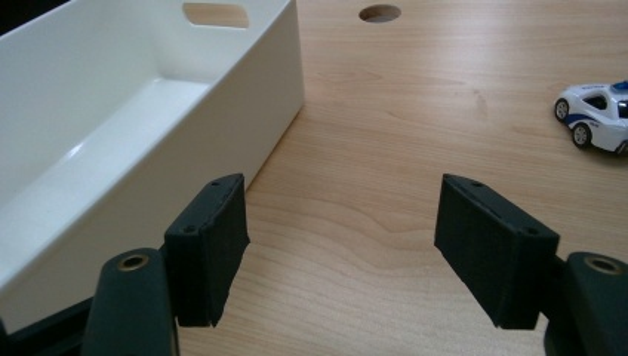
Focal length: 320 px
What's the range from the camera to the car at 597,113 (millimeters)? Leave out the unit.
201

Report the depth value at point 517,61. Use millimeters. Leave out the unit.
287

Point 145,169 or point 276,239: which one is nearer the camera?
point 145,169

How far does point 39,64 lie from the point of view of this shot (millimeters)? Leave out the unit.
254

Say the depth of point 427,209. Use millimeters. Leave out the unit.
201

